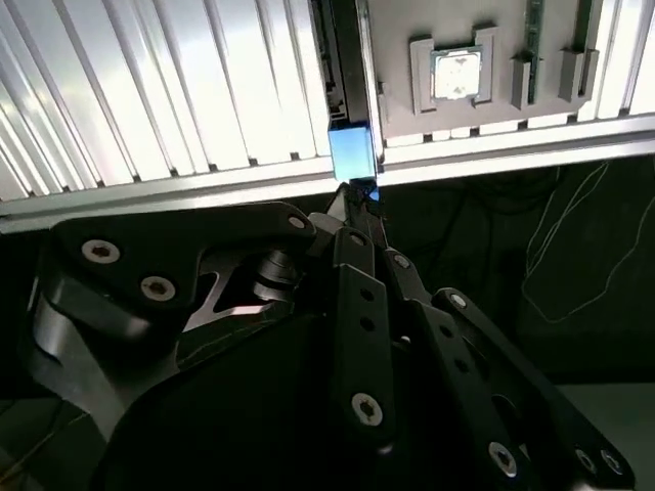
Is distance camera to pixel column 191, row 182 smaller than 82cm? True or false?
true

What depth would a depth sensor at the camera report for pixel column 466, row 307?
11.9cm

Range to pixel column 604, row 470?
8.0cm

Based on this photo, what's the distance between pixel column 514, row 181 and pixel column 98, row 268?
132.6cm

Roughly how far is pixel column 191, row 182 from pixel column 104, row 310 in the actual scene?
34.4cm

What is the depth value of pixel column 98, row 268?
6.9cm

Is pixel column 514, row 181 more remote from the camera than pixel column 460, row 316? True or false?
true

Tell me the distance from the viewpoint to pixel column 104, row 310.
6.7cm

